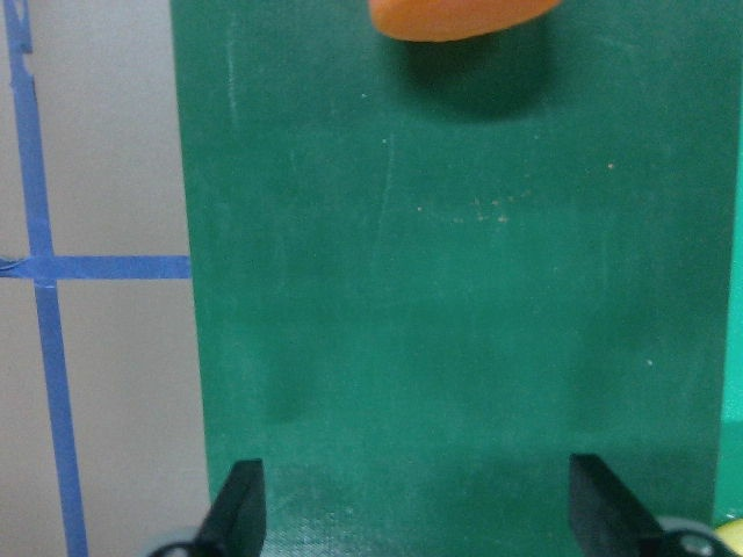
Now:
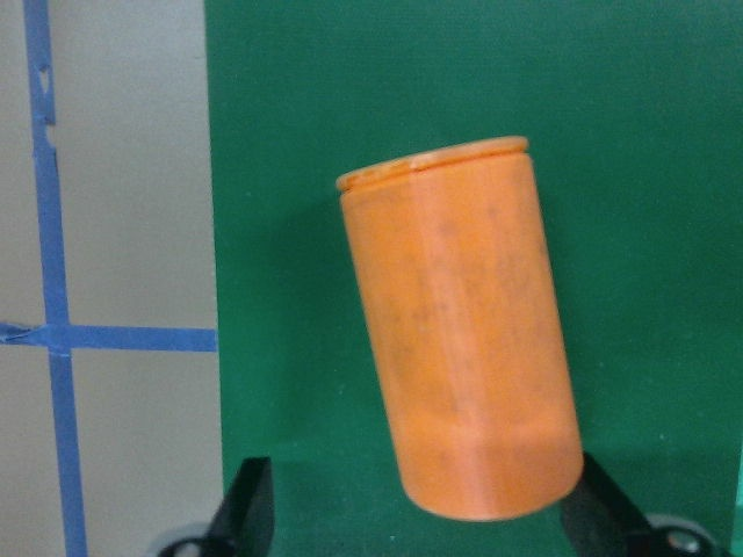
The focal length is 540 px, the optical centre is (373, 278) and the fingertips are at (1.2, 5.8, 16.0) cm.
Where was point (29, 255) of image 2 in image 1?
[11, 187]
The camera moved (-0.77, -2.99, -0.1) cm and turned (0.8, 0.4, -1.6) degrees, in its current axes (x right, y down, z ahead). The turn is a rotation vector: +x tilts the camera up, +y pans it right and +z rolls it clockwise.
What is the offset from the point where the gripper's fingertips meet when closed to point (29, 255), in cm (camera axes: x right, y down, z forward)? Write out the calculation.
Match in image 1: (11, 187)
Lens distortion: small
Corrected for the turn = (11, 187) rotated by (-0.8, -0.4, 1.6) degrees = (9, 184)
Disparity in y = 184 − 255 = -71 px
Pixels from centre = 184 − 278 = -94 px
Depth = (focal length × move down − pixels from centre × move ahead) ÷ disparity = (540 × (-2.99) − (-94) × (-0.1)) ÷ (-71) = (-1614.6 − 9.4) ÷ (-71) = -1624 ÷ (-71) = 22.9 cm
Right of the camera = (x − centre x) × depth ÷ focal length = (29 − 373) × 22.9 ÷ 540 = -14.6 cm
Down from the camera = (y − centre y) × depth ÷ focal length = (255 − 278) × 22.9 ÷ 540 = -1.0 cm
Offset = (right, down, depth) − fingertips = (-14.6, -1.0, 22.9) − (1.2, 5.8, 16.0) = (-15.8, -6.8, 6.9) cm
Between the fingers? no
